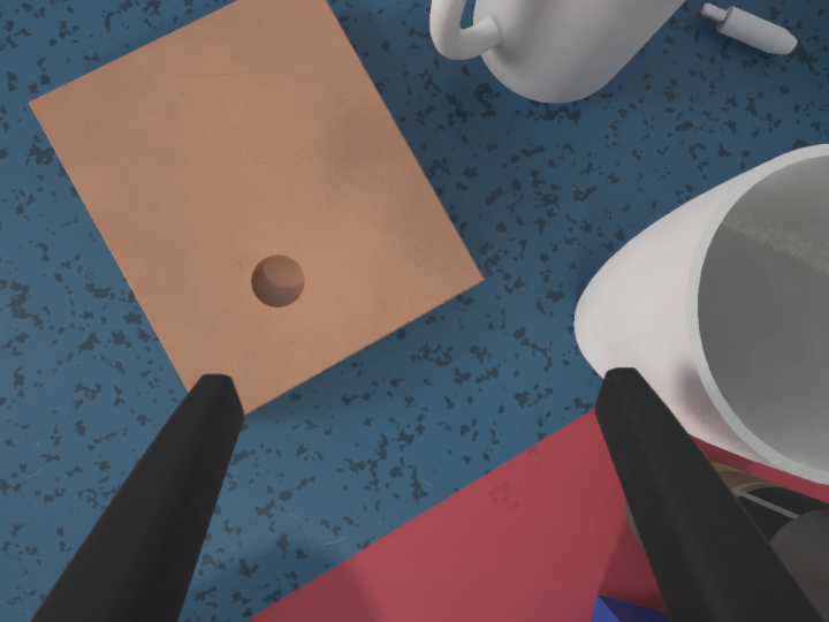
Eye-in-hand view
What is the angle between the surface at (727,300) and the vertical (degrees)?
About 12 degrees
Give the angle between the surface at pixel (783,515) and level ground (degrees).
About 90 degrees
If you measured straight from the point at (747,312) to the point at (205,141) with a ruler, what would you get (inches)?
About 8 inches
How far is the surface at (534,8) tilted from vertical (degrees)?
About 1 degree
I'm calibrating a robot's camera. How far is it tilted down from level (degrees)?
About 85 degrees
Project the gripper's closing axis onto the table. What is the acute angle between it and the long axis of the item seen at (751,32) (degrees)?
About 22 degrees
